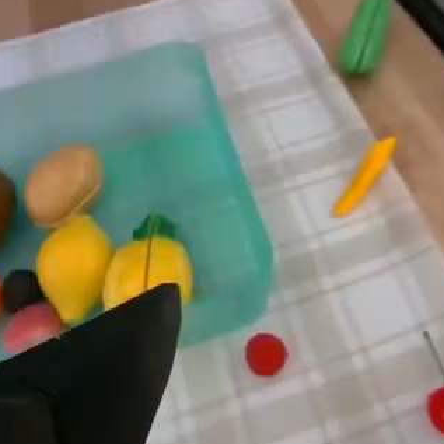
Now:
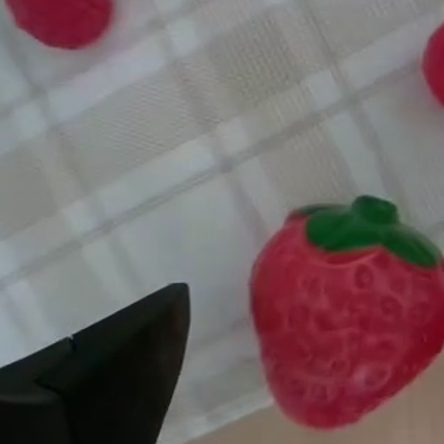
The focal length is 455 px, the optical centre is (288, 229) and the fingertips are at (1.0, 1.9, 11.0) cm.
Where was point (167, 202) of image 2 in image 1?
out of view
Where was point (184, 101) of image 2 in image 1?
[311, 408]
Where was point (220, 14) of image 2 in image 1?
[333, 369]
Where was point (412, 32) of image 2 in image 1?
[421, 392]
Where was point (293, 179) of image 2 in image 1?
out of view
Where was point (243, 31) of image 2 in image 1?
[343, 379]
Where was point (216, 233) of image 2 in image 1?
out of view
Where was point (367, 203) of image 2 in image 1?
out of view
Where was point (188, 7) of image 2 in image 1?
[318, 365]
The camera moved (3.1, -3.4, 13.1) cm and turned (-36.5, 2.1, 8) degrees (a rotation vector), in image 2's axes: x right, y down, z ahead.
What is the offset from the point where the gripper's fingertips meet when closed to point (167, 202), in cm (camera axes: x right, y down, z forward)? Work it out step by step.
Match in image 1: out of view, so can't triangulate
Depth by eye ≈ 11.6 cm
Right of the camera = (x - centre x) × depth / focal length = (167 - 288) × 11.6 / 455 = -3.1 cm
Down from the camera = (y - centre y) × depth / focal length = (202 - 229) × 11.6 / 455 = -0.7 cm
Offset = (right, down, depth) - fingertips = (-3.1, -0.7, 11.6) - (1.0, 1.9, 11.0) = (-4.1, -2.6, 0.6) cm
Is that point where the fingertips would close? no
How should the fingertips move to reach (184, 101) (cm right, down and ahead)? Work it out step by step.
Match in image 1: (311, 408)
Lens distortion: small
Corrected for the turn = (311, 408) rotated by (36.5, -2.1, -8) degrees = (297, 104)
Parallax in x = 297 - 184 = 113 px
Pixels from centre = 297 - 288 = 9 px
Depth = (focal length × move right - pixels from centre × move ahead) / parallax = (455 × 3.1 - 9 × 13.1) / 113 = (1410.5 - 117.9) / 113 = 1292.6 / 113 = 11.4 cm
Right of the camera = (x - centre x) × depth / focal length = (184 - 288) × 11.4 / 455 = -2.6 cm
Down from the camera = (y - centre y) × depth / focal length = (101 - 229) × 11.4 / 455 = -3.2 cm
Offset = (right, down, depth) - fingertips = (-2.6, -3.2, 11.4) - (1.0, 1.9, 11.0) = (-3.6, -5.1, 0.4) cm
Is that point where the fingertips would close? no
